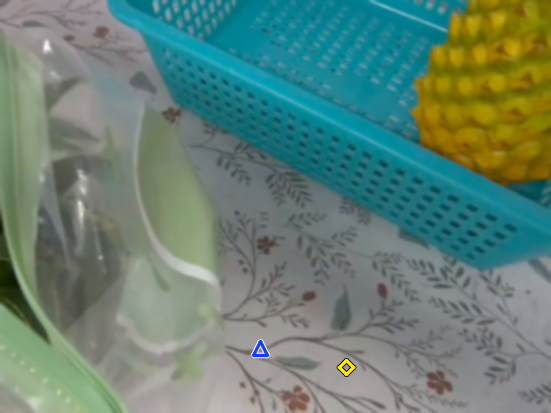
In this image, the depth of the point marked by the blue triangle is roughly 33 cm.
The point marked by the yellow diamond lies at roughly 33 cm from the camera.
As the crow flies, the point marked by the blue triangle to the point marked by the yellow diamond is 6 cm.
